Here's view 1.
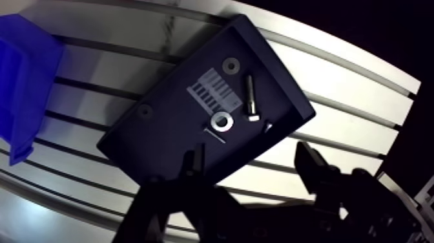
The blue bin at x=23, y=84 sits 18.3 cm from the camera.
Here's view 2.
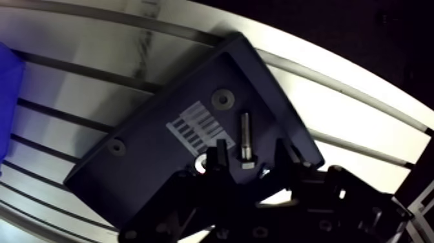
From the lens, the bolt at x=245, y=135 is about 19.4 cm away.
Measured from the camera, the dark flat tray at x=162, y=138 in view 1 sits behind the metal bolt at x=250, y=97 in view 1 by 3.7 cm.
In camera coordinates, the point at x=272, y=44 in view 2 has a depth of 17.6 cm.
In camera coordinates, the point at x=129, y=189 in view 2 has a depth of 23.9 cm.
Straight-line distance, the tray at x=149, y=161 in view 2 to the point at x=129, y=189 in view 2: 4.7 cm.
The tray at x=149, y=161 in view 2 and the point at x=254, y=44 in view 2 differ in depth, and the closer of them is the point at x=254, y=44 in view 2.
